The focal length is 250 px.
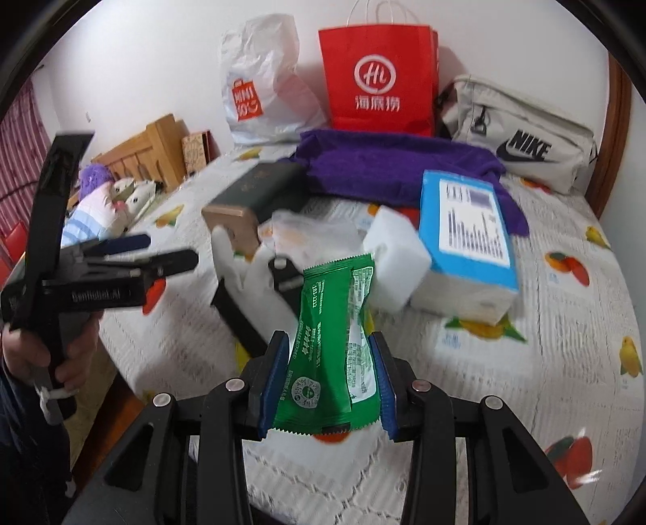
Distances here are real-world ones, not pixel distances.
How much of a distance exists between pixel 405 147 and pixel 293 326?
1.362 feet

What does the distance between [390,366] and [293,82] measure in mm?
559

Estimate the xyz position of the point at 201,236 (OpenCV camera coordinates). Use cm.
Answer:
(-18.0, -5.4, 31.7)

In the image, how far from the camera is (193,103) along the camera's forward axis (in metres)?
0.674

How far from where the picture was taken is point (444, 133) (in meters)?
0.437

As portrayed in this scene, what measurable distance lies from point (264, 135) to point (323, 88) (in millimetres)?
208

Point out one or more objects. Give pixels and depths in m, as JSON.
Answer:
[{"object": "white sponge block", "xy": [396, 259], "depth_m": 0.147}, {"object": "white glove", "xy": [238, 271], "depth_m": 0.200}, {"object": "green wet-wipe packet", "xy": [335, 343], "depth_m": 0.120}, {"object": "blue tissue pack", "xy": [468, 238], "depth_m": 0.180}]

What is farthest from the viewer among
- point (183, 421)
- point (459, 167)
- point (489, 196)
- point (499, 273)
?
point (459, 167)

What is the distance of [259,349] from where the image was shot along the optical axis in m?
0.160

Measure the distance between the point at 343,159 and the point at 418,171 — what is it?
0.135 meters

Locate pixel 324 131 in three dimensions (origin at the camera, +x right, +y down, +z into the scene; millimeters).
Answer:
(-8, -291, 446)

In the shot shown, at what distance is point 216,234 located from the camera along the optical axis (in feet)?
0.660

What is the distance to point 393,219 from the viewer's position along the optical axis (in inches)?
7.56

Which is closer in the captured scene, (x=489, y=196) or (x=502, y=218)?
(x=502, y=218)

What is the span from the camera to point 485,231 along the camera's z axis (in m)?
0.184

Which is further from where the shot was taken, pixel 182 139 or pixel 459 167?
pixel 182 139

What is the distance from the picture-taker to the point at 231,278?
0.195 m

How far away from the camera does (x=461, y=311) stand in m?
0.187
